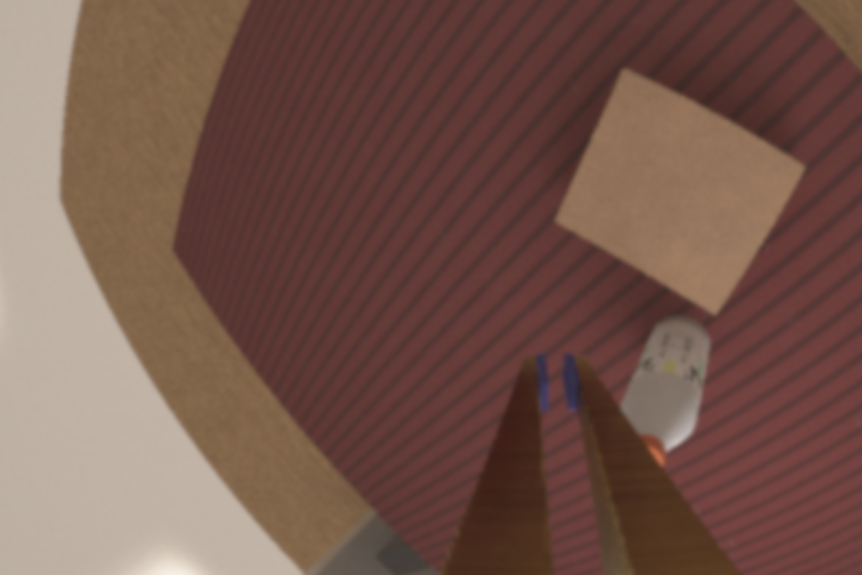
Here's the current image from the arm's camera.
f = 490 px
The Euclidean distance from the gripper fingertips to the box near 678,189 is 28 cm.
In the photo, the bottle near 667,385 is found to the right of the gripper.
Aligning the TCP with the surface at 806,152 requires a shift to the right.
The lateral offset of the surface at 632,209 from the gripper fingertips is 8 cm right.
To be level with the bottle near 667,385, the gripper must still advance 20 cm.
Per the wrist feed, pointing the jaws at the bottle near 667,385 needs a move down.
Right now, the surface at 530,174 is 38 cm from the gripper tips.
